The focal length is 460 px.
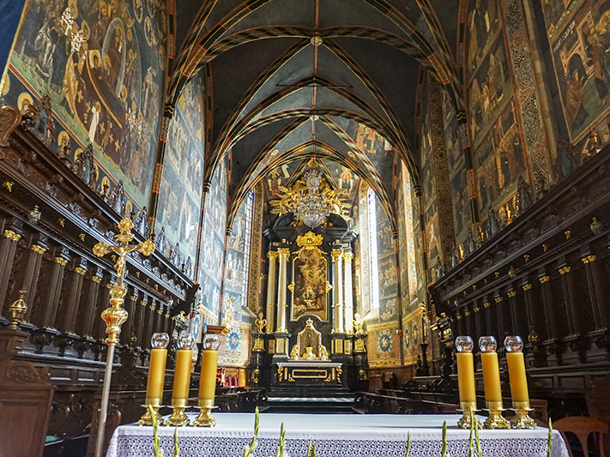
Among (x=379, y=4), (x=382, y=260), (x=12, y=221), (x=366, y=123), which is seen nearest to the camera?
(x=12, y=221)

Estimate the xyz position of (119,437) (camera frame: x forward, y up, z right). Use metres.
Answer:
(2.09, -0.94, -0.83)

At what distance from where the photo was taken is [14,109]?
18.1 ft

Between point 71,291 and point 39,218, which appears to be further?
point 71,291

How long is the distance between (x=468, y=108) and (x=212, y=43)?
786cm

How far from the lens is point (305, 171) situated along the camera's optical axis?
25789 millimetres

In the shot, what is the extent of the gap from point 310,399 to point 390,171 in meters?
11.1

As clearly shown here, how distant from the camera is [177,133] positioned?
1397 centimetres

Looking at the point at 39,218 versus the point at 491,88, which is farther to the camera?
the point at 491,88

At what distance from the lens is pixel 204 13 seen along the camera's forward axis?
13.4 meters

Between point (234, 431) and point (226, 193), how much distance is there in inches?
784

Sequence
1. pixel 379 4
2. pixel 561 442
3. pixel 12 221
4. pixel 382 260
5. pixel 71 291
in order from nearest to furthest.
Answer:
pixel 561 442, pixel 12 221, pixel 71 291, pixel 379 4, pixel 382 260

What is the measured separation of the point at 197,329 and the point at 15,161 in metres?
11.5

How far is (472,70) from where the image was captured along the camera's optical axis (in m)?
12.2

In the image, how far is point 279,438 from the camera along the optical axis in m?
2.08

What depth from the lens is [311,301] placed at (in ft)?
79.2

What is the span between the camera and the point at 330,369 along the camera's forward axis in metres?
19.9

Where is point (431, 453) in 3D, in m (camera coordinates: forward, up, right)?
(2.11, -1.04, 0.59)

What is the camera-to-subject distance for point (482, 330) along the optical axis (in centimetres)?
1069

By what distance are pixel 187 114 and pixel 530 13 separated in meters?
10.4

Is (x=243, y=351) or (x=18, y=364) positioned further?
(x=243, y=351)

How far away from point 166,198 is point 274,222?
12497 mm

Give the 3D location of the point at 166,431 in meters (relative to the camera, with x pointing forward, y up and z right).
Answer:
(2.11, -0.93, -0.63)
